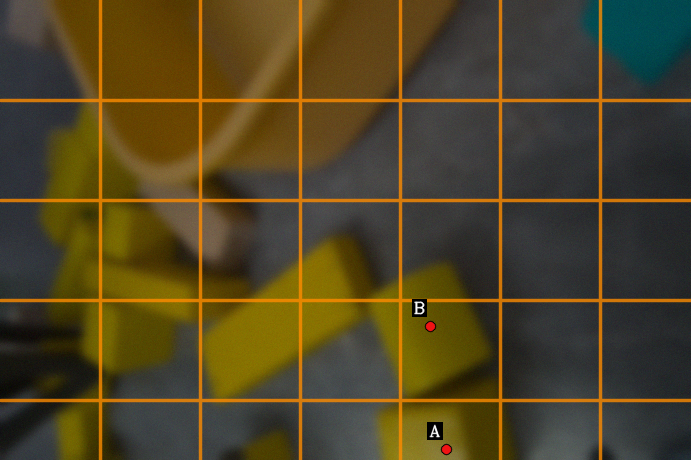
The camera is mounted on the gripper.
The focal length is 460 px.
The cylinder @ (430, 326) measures 1.1 inches across.
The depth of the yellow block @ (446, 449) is 5.0 inches.
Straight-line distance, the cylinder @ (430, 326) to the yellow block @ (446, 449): 1.2 inches.
